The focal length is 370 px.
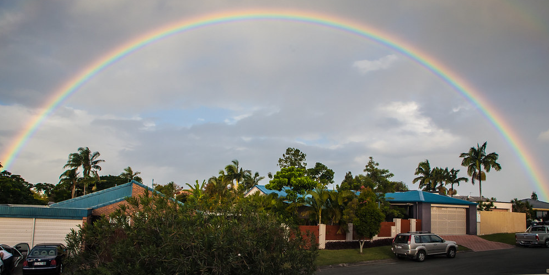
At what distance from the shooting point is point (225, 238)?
5.07 metres

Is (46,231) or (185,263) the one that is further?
(46,231)

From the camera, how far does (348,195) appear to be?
26010 millimetres

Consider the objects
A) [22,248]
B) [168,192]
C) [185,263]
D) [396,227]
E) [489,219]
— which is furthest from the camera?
[489,219]

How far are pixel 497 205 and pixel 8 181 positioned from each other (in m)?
62.6

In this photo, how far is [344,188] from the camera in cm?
2740

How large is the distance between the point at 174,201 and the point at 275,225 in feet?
5.76

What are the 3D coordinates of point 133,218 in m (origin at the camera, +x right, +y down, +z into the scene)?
(-2.14, 1.23, 5.53)

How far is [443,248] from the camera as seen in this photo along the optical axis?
23.2 m

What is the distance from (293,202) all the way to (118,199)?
12942 mm

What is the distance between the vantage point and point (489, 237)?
36.4 m

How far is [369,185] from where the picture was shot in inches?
1597

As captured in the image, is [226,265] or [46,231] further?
[46,231]

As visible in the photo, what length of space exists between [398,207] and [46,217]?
2958cm

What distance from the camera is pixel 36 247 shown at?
56.4ft

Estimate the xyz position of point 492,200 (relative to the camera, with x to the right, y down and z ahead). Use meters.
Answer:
(32.20, 9.26, 54.07)

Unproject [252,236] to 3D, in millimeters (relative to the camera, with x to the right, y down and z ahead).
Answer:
(-324, 1455, 5353)

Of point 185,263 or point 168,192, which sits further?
point 168,192

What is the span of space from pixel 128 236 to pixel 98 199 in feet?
90.4

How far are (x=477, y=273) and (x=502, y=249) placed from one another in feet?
48.3

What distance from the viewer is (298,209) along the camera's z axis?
32.5 meters

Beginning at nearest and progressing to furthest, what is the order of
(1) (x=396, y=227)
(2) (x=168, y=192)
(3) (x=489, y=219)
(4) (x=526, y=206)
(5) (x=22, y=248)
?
1. (2) (x=168, y=192)
2. (5) (x=22, y=248)
3. (1) (x=396, y=227)
4. (3) (x=489, y=219)
5. (4) (x=526, y=206)

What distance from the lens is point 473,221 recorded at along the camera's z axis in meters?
36.8
